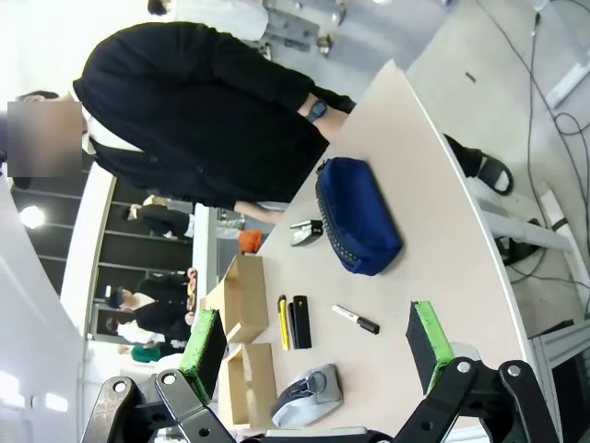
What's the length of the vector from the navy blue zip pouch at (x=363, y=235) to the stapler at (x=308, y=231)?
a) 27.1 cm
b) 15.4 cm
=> a) 27.1 cm
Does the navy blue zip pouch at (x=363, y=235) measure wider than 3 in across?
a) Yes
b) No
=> a) Yes
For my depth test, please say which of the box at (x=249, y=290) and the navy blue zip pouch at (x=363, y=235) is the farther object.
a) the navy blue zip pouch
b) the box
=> b) the box
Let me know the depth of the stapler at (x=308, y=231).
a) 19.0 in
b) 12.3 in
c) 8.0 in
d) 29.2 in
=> d) 29.2 in
